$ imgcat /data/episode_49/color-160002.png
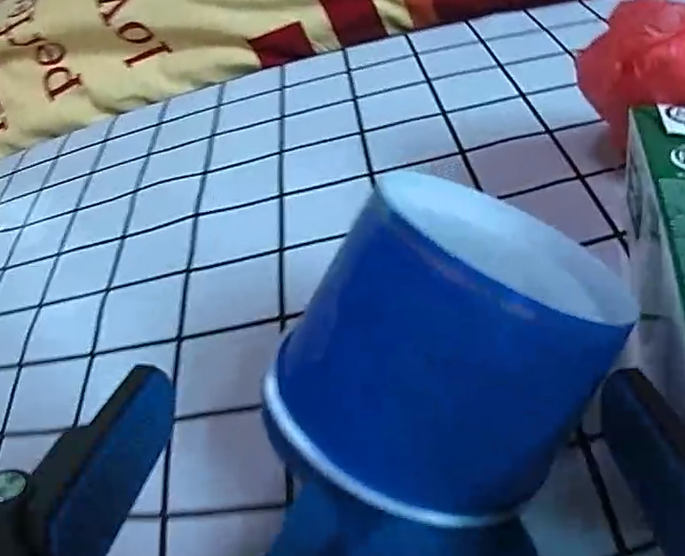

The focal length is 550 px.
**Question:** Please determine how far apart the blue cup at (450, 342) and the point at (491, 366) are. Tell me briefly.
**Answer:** About 0.9 centimeters, straight-line.

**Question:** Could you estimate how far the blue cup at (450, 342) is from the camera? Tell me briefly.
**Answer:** Approximately 9.7 centimeters.

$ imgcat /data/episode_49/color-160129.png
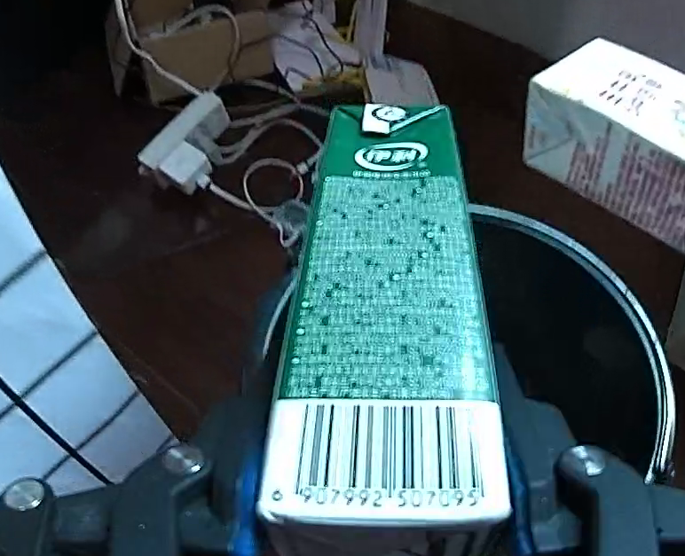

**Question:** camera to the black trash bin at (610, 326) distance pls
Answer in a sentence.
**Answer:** It's about 31.7 centimeters away.

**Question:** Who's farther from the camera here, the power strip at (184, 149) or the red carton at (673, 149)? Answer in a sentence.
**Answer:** I think the power strip.

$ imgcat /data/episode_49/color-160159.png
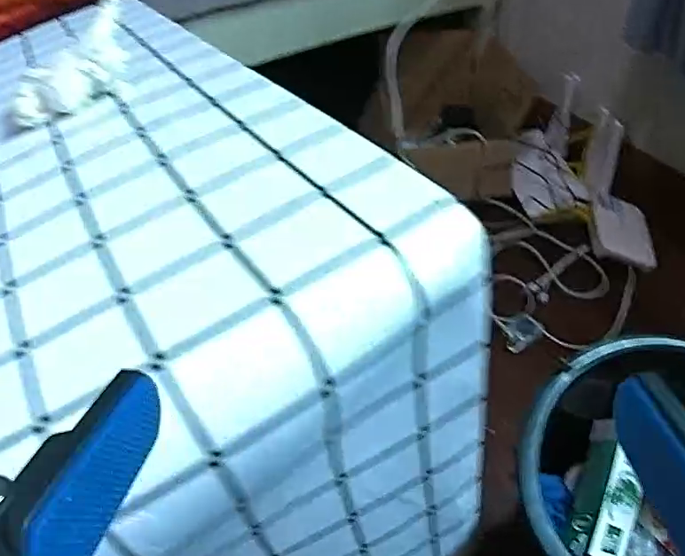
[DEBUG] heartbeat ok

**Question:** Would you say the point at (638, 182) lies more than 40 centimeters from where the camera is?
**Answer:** Yep

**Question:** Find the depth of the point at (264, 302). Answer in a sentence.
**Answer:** Its depth is about 18.5 centimeters.

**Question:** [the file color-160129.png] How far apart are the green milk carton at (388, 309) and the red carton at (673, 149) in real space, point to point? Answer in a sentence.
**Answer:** My estimate is 10.7 centimeters.

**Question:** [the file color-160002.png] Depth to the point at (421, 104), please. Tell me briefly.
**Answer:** 29.0 centimeters.

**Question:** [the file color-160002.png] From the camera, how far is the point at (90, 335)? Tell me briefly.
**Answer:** Looks like 23.1 centimeters.

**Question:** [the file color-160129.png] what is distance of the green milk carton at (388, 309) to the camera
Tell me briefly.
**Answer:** Roughly 10.1 centimeters.

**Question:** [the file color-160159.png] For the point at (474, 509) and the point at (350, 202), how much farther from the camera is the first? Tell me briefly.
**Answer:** Looks like 10.8 centimeters.

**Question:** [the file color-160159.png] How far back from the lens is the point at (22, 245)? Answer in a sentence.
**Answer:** The depth is 22.0 centimeters.

